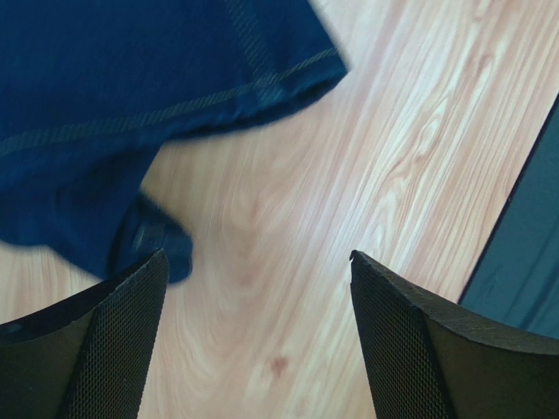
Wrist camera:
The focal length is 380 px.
What is the depth value of the spot at <397, 308> in millimetres?
=> 100
Can you tell how far the spot at <393, 217> is from the camera in millimetres?
=> 274
How much is the distance from the spot at <337, 71> to the spot at <397, 308> in millimetres?
=> 173
